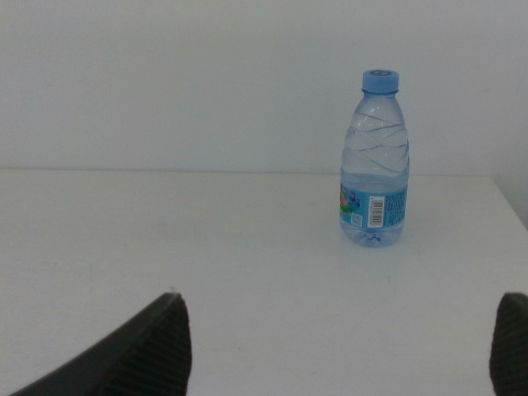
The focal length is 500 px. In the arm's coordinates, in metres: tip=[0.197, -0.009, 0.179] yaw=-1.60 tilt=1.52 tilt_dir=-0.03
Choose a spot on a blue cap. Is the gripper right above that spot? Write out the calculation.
Blue cap: at (380, 80)
Where the gripper would land: below the image
Gap right in the image ≈ 0.048 m
Gap up in the image ≈ 0.335 m
Image right, in the arm's axes = (cos(yaw), sin(yaw)) = (cos(-1.60), sin(-1.60)) = (-0.029, -1.000)
Image up, in the arm's axes = (-sin(yaw), cos(yaw)) = (1.000, -0.029)
Move = gap right × image right + gap up × image up = 0.048 × (-0.029, -1.000) + 0.335 × (1.000, -0.029) = (0.334, -0.058) m
Target = tip + move = (0.197, -0.009) + (0.334, -0.058) = (0.531, -0.067) m
Distance to move = √(0.334² + (-0.058)²) = 0.339 m
Lined up (within 0.02 m)? 0.339 ≥ 0.02, so no
